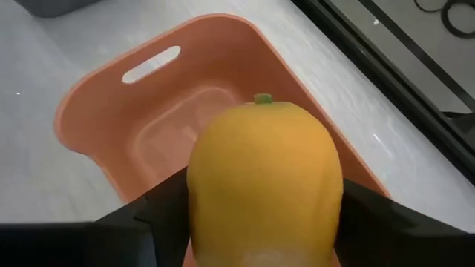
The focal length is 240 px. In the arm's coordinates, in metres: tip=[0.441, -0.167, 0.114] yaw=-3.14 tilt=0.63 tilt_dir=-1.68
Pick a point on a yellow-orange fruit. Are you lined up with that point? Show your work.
Yellow-orange fruit: at (263, 185)
Going straight down, the gripper lands at: (262, 176)
Gap right in the image ≈ -0.007 m
Gap up in the image ≈ -0.006 m
Image right, in the arm's axes = (cos(yaw), sin(yaw)) = (cos(-3.14), sin(-3.14)) = (-1.000, -0.002)
Image up, in the arm's axes = (-sin(yaw), cos(yaw)) = (0.002, -1.000)
Move = gap right × image right + gap up × image up = -0.007 × (-1.000, -0.002) + (-0.006) × (0.002, -1.000) = (0.007, 0.006) m
Goal = tip + move = (0.441, -0.167) + (0.007, 0.006) = (0.448, -0.161) m
Distance to move = √(0.007² + 0.006²) = 0.009 m
Lined up (within 0.02 m)? 0.009 < 0.02, so yes
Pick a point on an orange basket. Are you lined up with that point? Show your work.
Orange basket: at (112, 111)
Going straight down, the gripper lands at: (262, 176)
Gap right in the image ≈ -0.100 m
Gap up in the image ≈ 0.052 m
Image right, in the arm's axes = (cos(yaw), sin(yaw)) = (cos(-3.14), sin(-3.14)) = (-1.000, -0.002)
Image up, in the arm's axes = (-sin(yaw), cos(yaw)) = (0.002, -1.000)
Move = gap right × image right + gap up × image up = -0.100 × (-1.000, -0.002) + 0.052 × (0.002, -1.000) = (0.100, -0.052) m
Goal = tip + move = (0.441, -0.167) + (0.100, -0.052) = (0.541, -0.219) m
Distance to move = √(0.100² + (-0.052)²) = 0.113 m
Lined up (within 0.02 m)? 0.113 ≥ 0.02, so no
